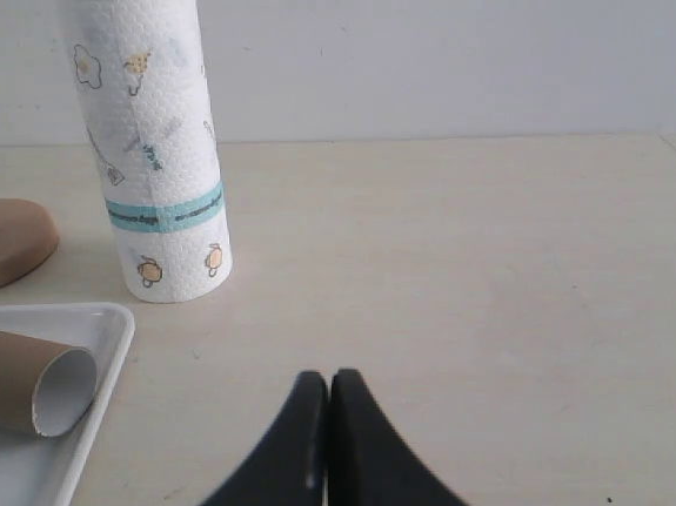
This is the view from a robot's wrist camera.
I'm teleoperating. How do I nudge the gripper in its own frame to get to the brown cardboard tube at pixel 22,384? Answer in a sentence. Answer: It's 15.9 cm left, 9.6 cm down and 16.3 cm forward.
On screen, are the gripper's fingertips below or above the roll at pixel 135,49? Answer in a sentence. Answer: The gripper's fingertips appear below the roll at pixel 135,49 in the shot.
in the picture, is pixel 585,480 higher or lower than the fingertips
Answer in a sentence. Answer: In the picture, pixel 585,480 appears lower than the fingertips.
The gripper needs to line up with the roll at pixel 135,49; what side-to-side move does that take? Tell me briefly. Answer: About 10.9 cm left.
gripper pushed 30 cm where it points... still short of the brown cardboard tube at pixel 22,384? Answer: No
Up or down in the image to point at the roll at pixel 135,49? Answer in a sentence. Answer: I'd say up.
